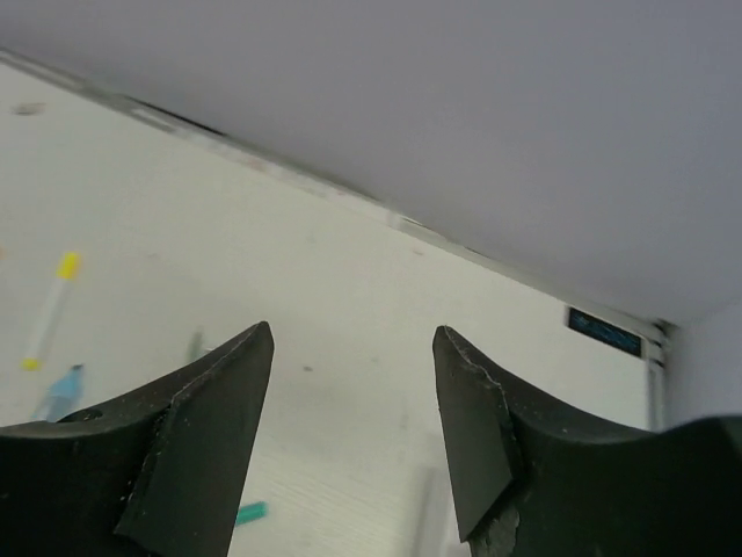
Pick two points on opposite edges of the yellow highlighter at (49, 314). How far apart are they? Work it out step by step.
True size ≈ 12.6 cm
Edge pixels: (28, 370), (74, 252)
Size in pixels = √((74 − 28)² + (370 − 252)²) = 127 px
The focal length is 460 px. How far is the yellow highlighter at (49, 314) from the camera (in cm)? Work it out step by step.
Distance from the camera = focal length × true size ÷ size in pixels = 460 × 12.6 ÷ 127 = 45.6 cm
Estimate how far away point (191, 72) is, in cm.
54.6
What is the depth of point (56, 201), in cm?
49.5
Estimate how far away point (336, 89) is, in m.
0.498
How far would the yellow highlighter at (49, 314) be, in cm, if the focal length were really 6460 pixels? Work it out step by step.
Distance from the camera = focal length × true size ÷ size in pixels = 6460 × 12.6 ÷ 127 = 640.9 cm
